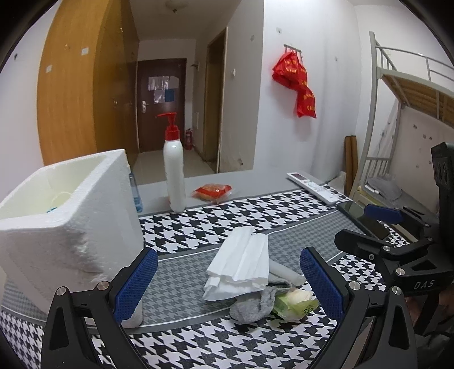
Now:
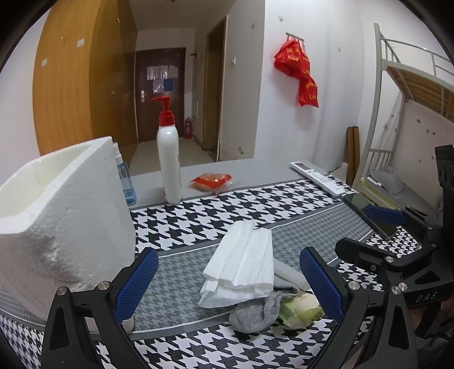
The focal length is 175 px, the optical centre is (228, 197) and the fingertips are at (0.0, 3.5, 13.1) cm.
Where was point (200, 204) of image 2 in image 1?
[202, 213]
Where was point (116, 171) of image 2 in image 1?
[128, 180]
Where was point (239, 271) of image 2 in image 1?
[239, 269]
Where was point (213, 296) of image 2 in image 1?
[216, 291]
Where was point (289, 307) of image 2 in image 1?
[283, 300]
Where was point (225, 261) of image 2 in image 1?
[226, 261]
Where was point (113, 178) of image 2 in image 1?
[126, 187]
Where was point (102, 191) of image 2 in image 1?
[119, 197]
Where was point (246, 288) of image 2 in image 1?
[245, 283]
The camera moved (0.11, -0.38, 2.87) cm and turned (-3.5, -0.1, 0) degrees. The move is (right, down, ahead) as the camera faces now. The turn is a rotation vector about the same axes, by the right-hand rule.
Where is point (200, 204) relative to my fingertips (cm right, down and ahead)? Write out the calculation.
Same point in image 1: (202, 213)
Lens distortion: small
Without the rotation = (202, 213) rotated by (3.5, 0.1, 0) degrees = (202, 202)
Shift in x = 202 - 200 = 2 px, too small to triangulate
Depth ≈ 33.2 cm
Right of the camera = (x - centre x) * depth / focal length = (200 - 228) * 33.2 / 175 = -5.3 cm
Down from the camera = (y - centre y) * depth / focal length = (204 - 197) * 33.2 / 175 = 1.3 cm
Offset = (right, down, depth) - fingertips = (-5.3, 1.3, 33.2) - (0.0, 3.5, 13.1) = (-5.3, -2.2, 20.1) cm
Between the fingers? no
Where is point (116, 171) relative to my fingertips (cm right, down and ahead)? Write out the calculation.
Same point in image 1: (128, 180)
Lens distortion: too large to triangulate
Depth ≈ 18.6 cm
Right of the camera ≈ -14.1 cm
Down from the camera ≈ -3.3 cm
Offset = (right, down, depth) - fingertips = (-14.1, -3.3, 18.6) - (0.0, 3.5, 13.1) = (-14.1, -6.8, 5.5) cm
Between the fingers? no
